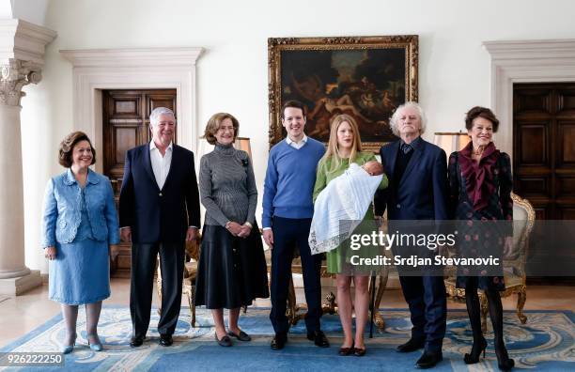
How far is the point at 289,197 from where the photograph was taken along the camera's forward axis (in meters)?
4.18

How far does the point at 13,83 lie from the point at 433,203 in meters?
4.61

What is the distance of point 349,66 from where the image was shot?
6.56 meters

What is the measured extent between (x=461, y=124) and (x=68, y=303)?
14.1ft

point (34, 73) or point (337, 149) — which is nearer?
point (337, 149)

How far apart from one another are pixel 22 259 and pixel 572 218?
6.02m

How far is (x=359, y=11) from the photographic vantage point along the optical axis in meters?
6.53

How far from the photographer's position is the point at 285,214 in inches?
165

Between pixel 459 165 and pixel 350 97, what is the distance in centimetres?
292

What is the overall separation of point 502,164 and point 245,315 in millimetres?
2724

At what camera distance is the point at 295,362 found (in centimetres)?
405

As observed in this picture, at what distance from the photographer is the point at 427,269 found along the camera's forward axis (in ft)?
13.0

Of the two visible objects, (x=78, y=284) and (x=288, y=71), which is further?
(x=288, y=71)

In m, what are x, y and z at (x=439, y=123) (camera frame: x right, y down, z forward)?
(1.61, -0.66, 6.50)

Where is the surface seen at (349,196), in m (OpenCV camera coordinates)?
(0.41, 0.07, 4.00)

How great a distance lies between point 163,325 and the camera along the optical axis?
445 cm

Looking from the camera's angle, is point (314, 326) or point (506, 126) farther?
point (506, 126)

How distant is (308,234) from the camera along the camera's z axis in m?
4.18

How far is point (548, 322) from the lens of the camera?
5.09m

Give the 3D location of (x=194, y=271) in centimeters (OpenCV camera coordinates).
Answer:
(-80, 73, 523)

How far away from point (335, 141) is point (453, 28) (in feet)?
10.1
